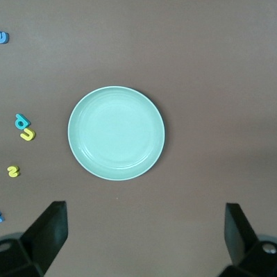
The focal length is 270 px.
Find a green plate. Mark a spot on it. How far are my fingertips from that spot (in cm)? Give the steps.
Where the fingertips would meet: at (148, 209), depth ≈ 16.4 cm
Green plate: at (116, 133), depth ≈ 56.9 cm
Ahead = object depth − fingertip depth = 56.9 − 16.4 = 40.5 cm
Right of the fingertips ≈ -9.5 cm
Down from the fingertips ≈ -1.4 cm
Total distance = √(ahead² + right² + down²) = √(40.5² + (-9.5)² + (-1.4)²) = 41.6 cm
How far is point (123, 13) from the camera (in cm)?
53.7
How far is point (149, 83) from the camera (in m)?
0.557
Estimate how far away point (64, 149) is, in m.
0.582
